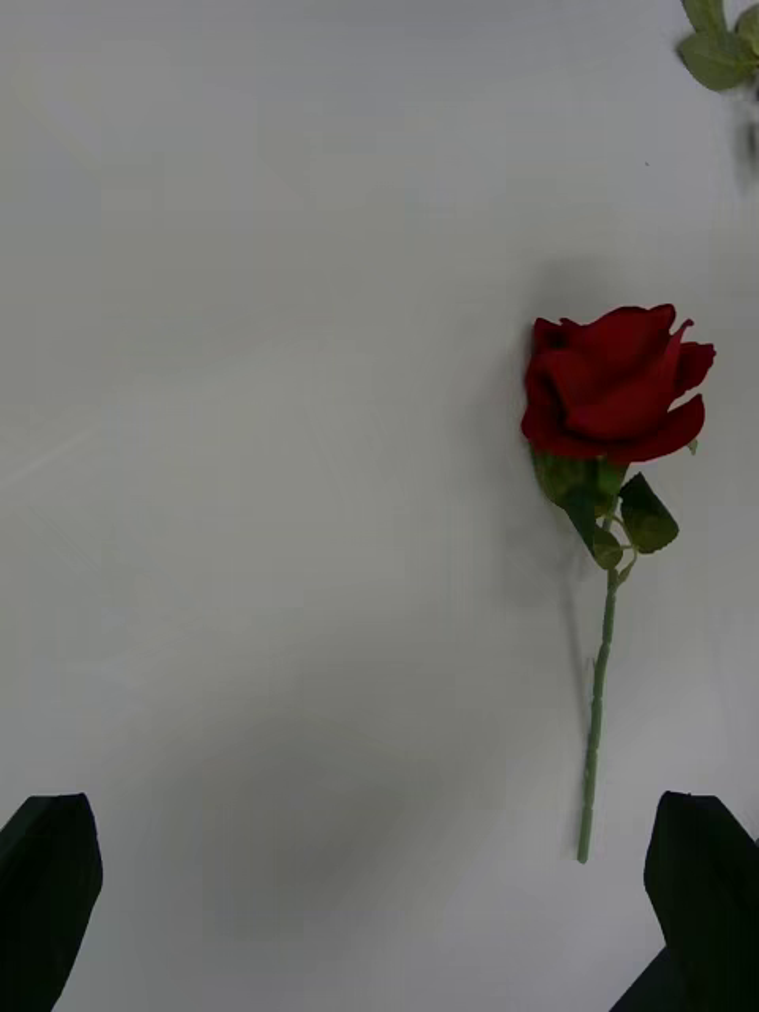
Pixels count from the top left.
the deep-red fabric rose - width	3 in
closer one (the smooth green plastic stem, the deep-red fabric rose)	the deep-red fabric rose
